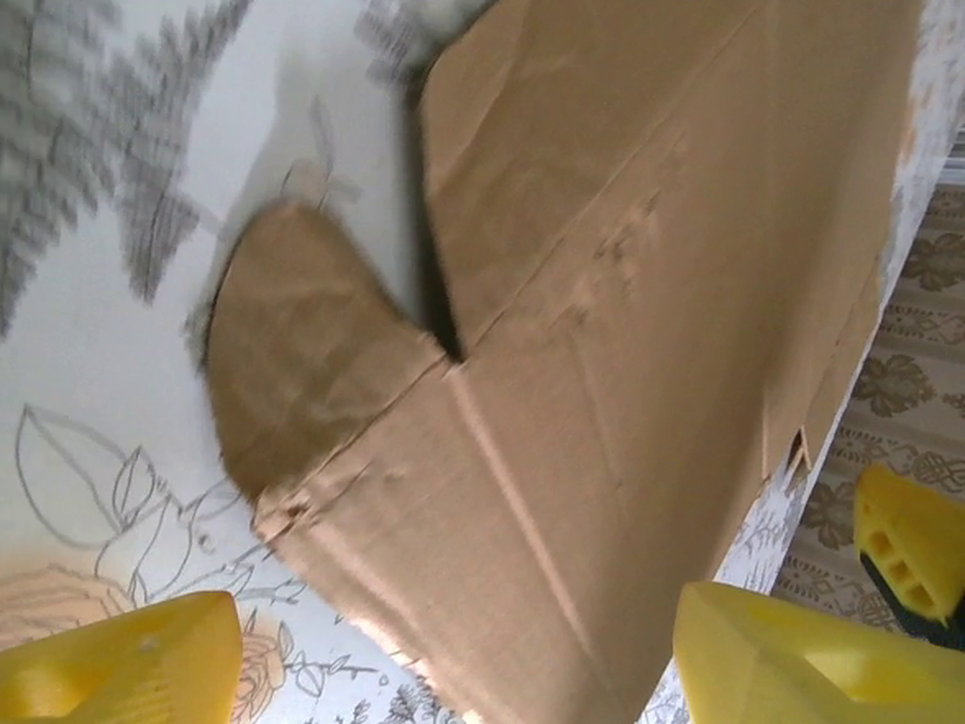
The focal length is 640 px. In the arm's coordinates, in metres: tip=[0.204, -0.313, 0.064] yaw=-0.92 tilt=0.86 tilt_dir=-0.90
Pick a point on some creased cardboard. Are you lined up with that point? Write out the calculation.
Creased cardboard: at (660, 164)
Going straight down, the gripper lands at: (299, 518)
Offset right in the image ≈ 0.117 m
Offset up in the image ≈ 0.051 m
Image right, in the arm's axes = (cos(yaw), sin(yaw)) = (cos(-0.92), sin(-0.92)) = (0.606, -0.796)
Image up, in the arm's axes = (-sin(yaw), cos(yaw)) = (0.796, 0.606)
Move = offset right * image right + offset up * image up = 0.117 * (0.606, -0.796) + 0.051 * (0.796, 0.606) = (0.111, -0.062) m
Target = tip + move = (0.204, -0.313) + (0.111, -0.062) = (0.315, -0.375) m
Length of the move = sqrt(0.111^2 + (-0.062)^2) = 0.127 m
Lined up (within 0.02 m)? 0.127 >= 0.02, so no
